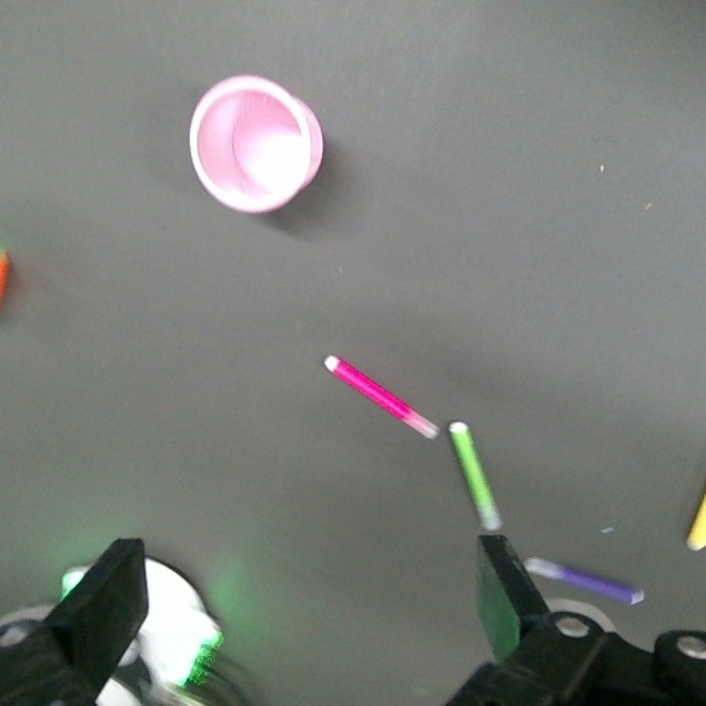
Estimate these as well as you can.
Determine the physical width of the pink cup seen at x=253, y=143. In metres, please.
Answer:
I'd estimate 0.095 metres.
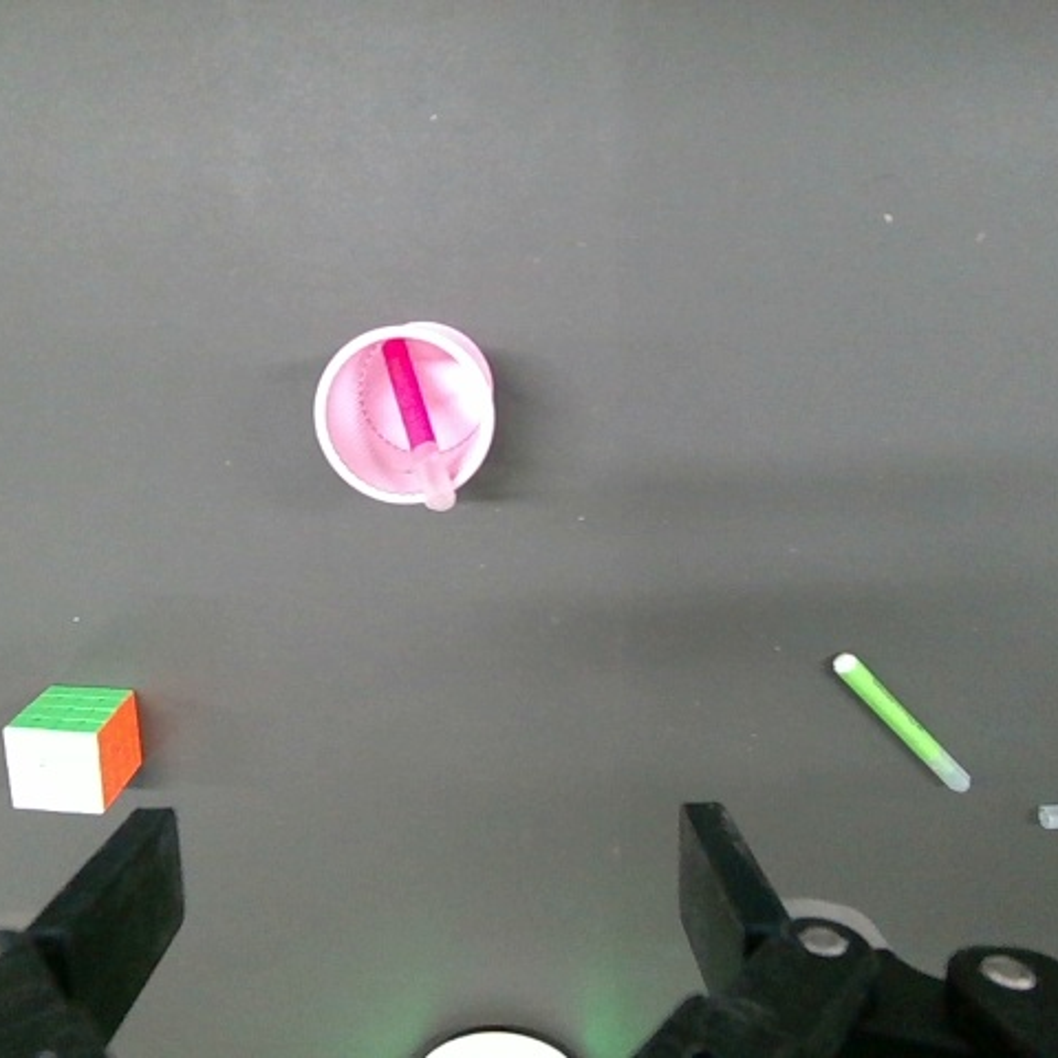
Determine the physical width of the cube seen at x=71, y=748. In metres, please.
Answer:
I'd estimate 0.087 metres.
